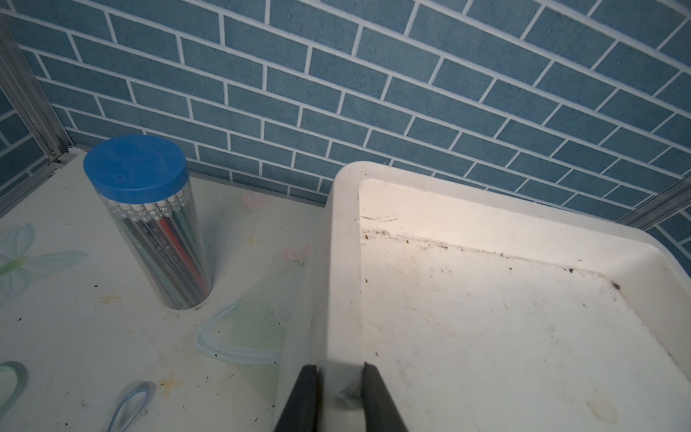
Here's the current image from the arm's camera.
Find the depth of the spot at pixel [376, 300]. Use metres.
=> 0.130
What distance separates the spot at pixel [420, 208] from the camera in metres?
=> 0.155
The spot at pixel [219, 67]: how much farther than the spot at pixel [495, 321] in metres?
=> 0.222
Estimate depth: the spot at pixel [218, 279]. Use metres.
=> 0.362
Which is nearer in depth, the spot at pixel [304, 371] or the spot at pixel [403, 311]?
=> spot at pixel [304, 371]
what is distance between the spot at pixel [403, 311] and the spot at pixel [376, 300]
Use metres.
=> 0.016
